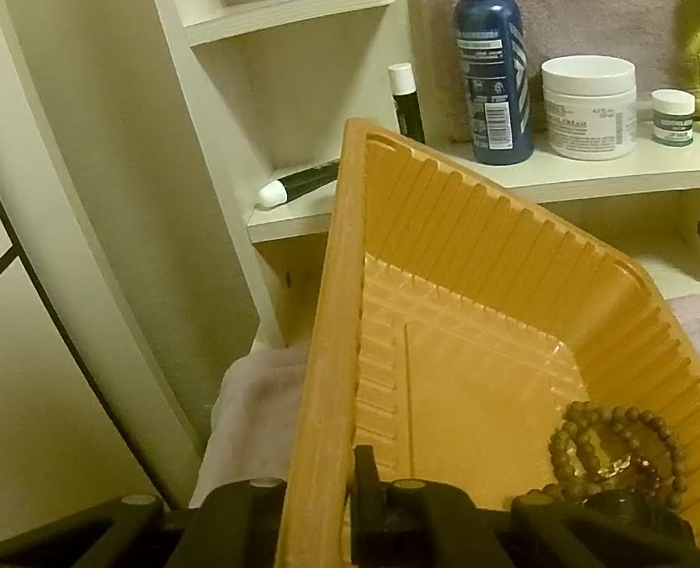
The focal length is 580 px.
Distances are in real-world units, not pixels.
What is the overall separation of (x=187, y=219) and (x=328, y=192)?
0.524 ft

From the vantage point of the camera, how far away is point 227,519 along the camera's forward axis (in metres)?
0.084

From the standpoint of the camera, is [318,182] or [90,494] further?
[90,494]

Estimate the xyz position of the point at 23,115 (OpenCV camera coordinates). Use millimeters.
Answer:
(-243, -130, 373)

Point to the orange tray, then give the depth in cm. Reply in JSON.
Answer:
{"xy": [482, 255], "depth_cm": 31.4}

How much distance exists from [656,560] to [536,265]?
0.269 meters

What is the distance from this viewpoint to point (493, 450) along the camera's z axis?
232 millimetres

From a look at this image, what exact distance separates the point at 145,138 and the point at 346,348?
356 millimetres

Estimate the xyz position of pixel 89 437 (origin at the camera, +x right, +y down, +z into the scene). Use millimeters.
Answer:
(-244, 142, 491)

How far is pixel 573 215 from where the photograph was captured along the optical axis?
1.408 ft

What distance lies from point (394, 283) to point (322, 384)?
0.566 feet

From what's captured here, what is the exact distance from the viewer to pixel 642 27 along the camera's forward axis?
33.7cm

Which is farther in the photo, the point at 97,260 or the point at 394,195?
the point at 97,260

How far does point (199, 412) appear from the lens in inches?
23.43

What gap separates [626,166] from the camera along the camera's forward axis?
12.89 inches

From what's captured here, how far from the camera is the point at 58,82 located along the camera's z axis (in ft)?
1.312

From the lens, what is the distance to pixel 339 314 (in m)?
0.152

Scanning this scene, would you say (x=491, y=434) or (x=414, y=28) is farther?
(x=414, y=28)
